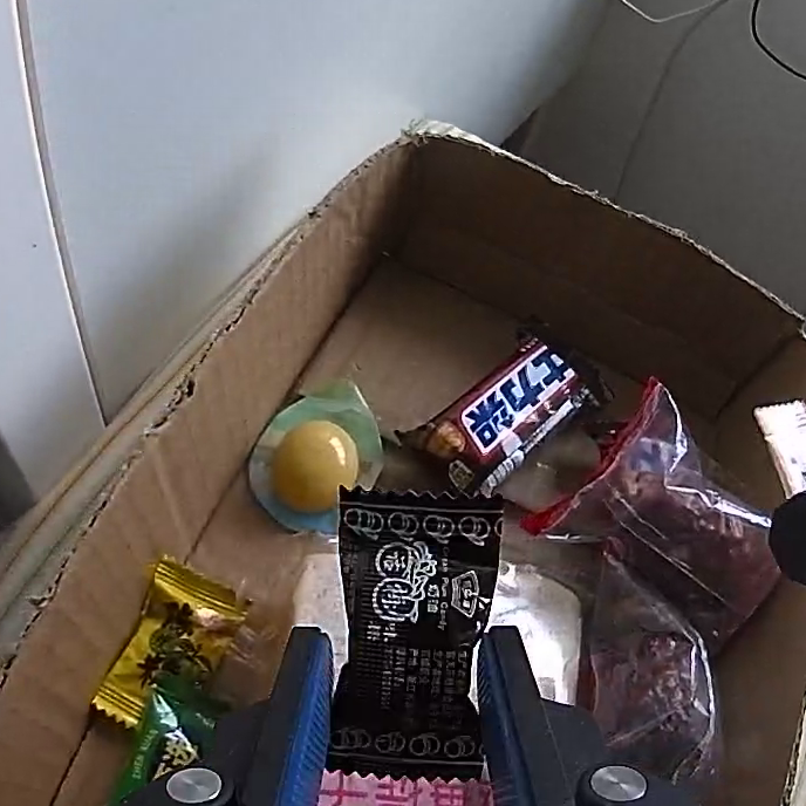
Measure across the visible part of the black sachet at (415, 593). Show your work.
Real size ≈ 4.8 cm
Endpoints: (404, 776), (422, 493)
Size in pixels = √((422 - 404)² + (776 - 493)²) = 284 px
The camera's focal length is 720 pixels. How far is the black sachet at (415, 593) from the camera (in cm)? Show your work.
Depth = focal length · real size / size in pixels = 720 · 4.8 / 284 = 12.2 cm
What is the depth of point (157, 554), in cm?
17.8
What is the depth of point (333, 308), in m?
0.244
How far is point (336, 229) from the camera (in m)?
0.214
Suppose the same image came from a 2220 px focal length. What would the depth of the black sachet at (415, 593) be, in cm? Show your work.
Depth = focal length · real size / size in pixels = 2220 · 4.8 / 284 = 37.5 cm
